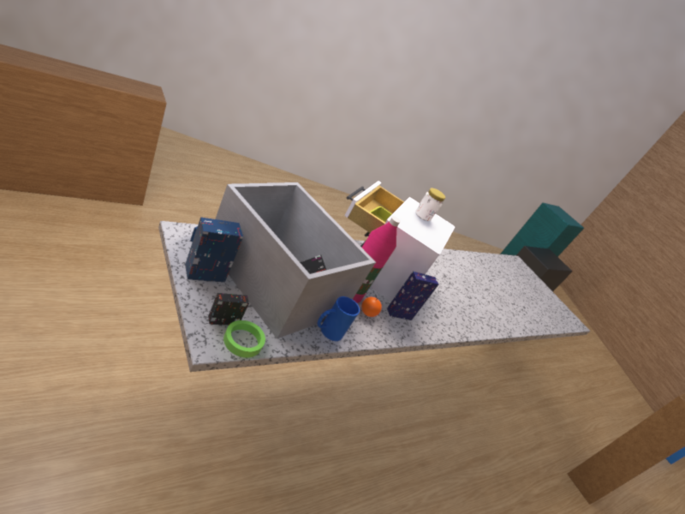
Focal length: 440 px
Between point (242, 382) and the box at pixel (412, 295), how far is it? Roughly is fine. Best guess: 3 ft.
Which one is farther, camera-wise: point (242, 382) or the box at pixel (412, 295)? Point (242, 382) is further.
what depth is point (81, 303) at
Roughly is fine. Roughly 6 ft.
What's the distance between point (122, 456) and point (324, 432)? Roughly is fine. Estimated: 3 ft.
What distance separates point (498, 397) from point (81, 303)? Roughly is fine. The distance is about 8 ft.
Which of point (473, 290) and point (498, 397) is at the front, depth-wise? Point (473, 290).
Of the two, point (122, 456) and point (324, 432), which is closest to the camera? Point (122, 456) is nearer the lens.
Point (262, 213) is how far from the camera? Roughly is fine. About 4 ft from the camera.
